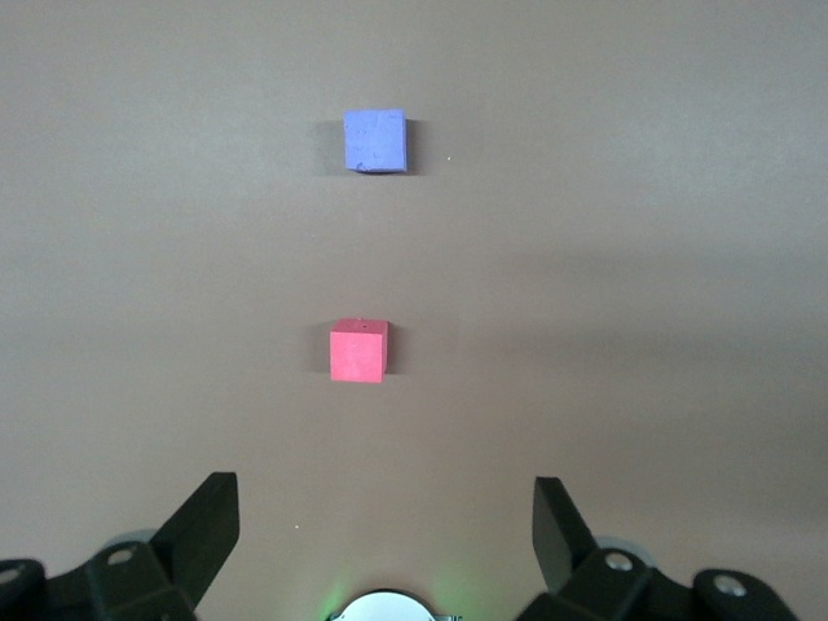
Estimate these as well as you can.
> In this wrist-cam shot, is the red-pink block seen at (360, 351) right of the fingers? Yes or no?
No.
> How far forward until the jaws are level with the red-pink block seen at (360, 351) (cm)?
Estimated 40.9 centimetres.
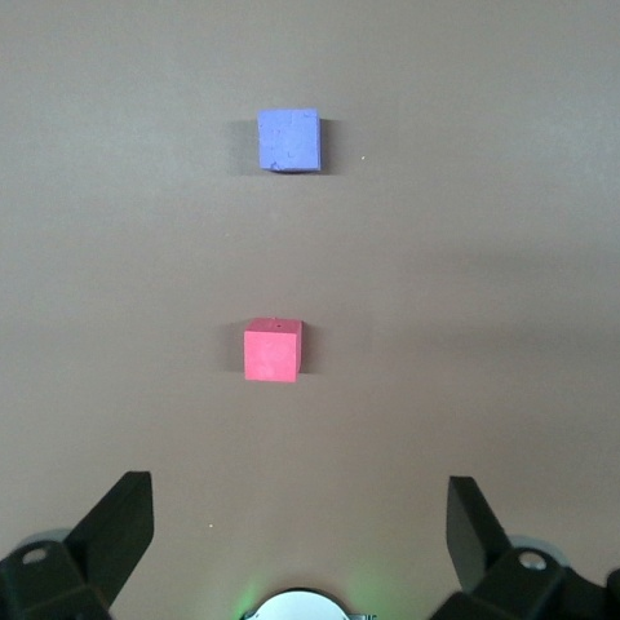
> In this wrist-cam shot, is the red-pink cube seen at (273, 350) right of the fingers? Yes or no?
No.
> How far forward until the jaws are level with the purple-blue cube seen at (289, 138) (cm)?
Estimated 37.4 centimetres.
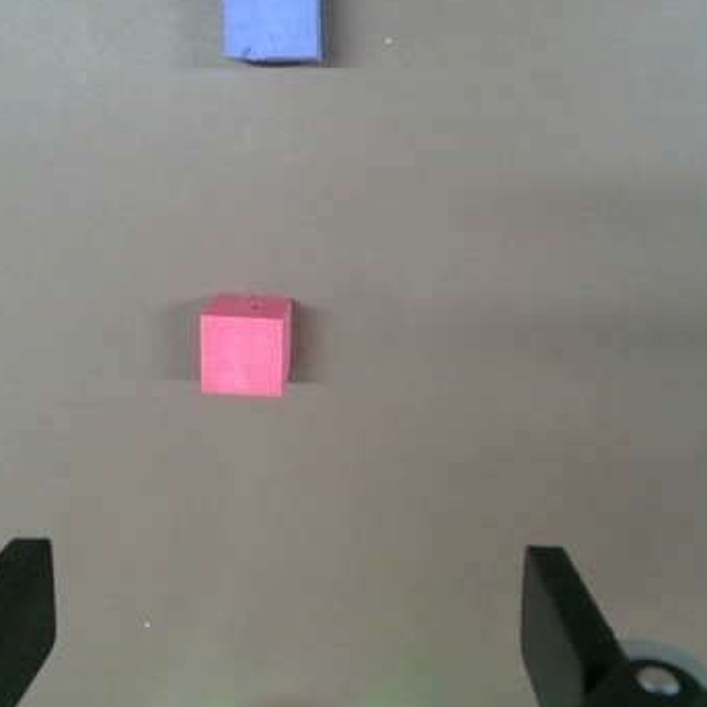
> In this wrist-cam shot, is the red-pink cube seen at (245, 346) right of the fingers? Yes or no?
No.
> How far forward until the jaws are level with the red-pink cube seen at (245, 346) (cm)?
Estimated 41.0 centimetres.
